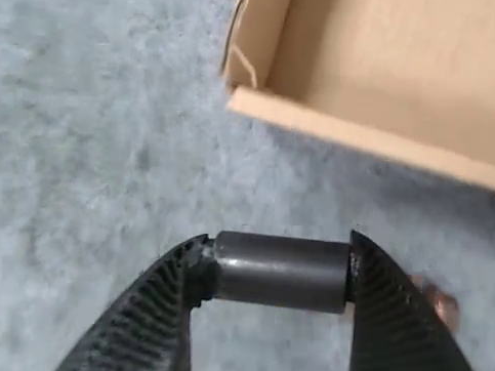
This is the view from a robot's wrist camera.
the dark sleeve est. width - 1.7 cm
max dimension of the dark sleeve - 3.2 cm
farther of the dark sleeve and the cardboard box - The cardboard box
